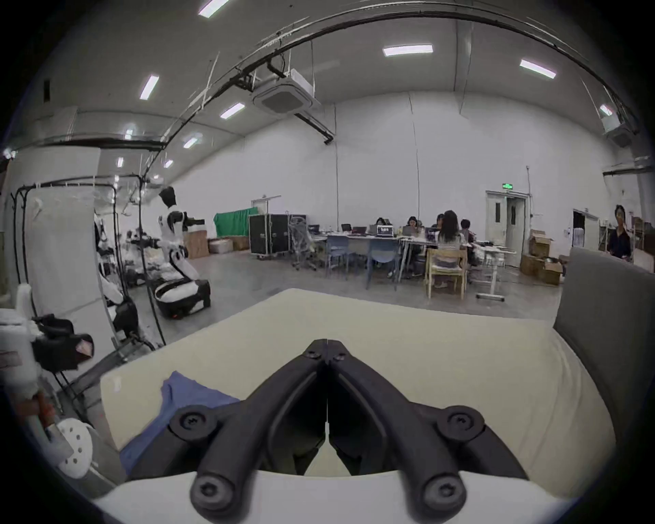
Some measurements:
Report the point-to-point distance between point [409, 302] and point [350, 282]. (in metres) Just the number.
1.16
Taking point [409, 302] as the reference, how far behind it is point [226, 179] in depth, in metres? Just the number.
4.28
Estimate depth: point [273, 145]. (in metres) Just the number.
6.33
Camera-to-point [347, 283] range, in metres? Just the number.
3.29
Find the distance between point [350, 282] and the camera. (in metres) Just the number.
3.33
Who's closer to the camera, point [291, 138] or point [271, 271]?
point [271, 271]
Now find how far point [291, 138] is from point [347, 283]. (in metres) Just the number.
5.82
Checking: how far is point [271, 271] from point [226, 179], in metres? Just the number.
5.13
